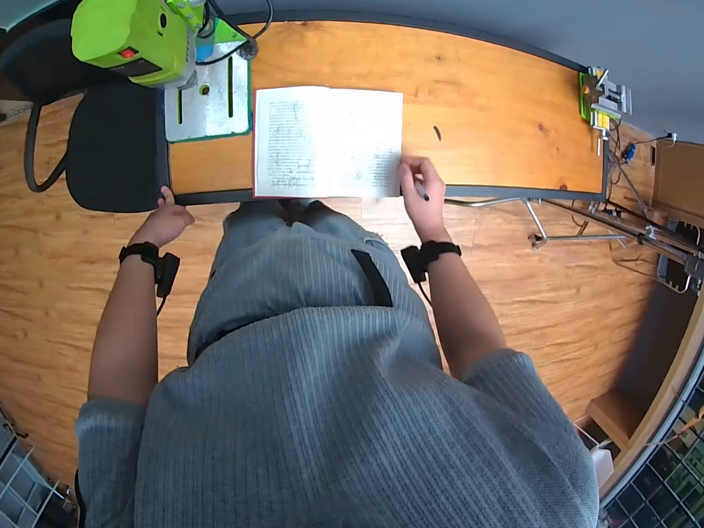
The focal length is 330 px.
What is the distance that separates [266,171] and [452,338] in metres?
0.450

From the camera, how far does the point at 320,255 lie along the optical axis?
40.2cm

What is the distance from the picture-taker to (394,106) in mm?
575

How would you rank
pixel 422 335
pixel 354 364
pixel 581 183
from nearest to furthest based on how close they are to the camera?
pixel 354 364, pixel 422 335, pixel 581 183

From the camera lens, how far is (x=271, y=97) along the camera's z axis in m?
0.542

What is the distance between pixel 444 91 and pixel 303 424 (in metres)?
0.669

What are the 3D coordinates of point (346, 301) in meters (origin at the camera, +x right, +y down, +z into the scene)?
(-0.006, 0.043, 0.374)

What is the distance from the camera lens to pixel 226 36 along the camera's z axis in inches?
18.82

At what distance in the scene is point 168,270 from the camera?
465 millimetres

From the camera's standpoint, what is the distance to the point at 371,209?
1577mm

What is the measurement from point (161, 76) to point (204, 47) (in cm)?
27.8

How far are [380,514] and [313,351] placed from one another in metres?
0.151

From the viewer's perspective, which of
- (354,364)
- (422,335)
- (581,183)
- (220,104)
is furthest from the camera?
(581,183)

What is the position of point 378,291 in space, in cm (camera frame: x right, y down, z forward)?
(3.2, 3.4, 39.4)

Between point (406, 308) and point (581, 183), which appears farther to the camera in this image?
point (581, 183)

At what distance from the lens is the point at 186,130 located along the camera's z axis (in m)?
0.524

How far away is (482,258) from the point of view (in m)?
1.718

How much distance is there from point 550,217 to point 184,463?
2.087m

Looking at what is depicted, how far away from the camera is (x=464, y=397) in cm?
25.8

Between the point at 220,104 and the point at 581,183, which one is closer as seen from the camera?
the point at 220,104

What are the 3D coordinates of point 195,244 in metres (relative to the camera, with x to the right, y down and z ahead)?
(-0.731, -0.087, 1.401)

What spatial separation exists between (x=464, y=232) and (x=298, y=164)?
1236mm
